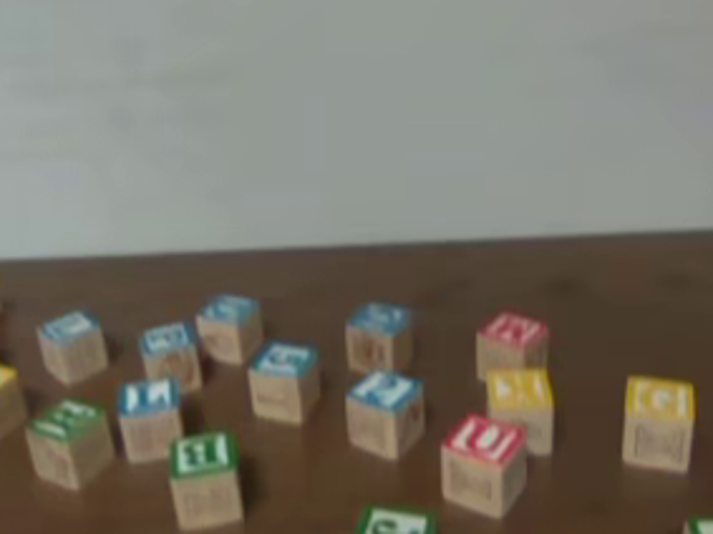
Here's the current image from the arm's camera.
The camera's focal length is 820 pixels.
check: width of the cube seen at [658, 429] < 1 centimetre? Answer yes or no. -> No.
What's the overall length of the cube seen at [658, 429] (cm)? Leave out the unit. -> 4.2
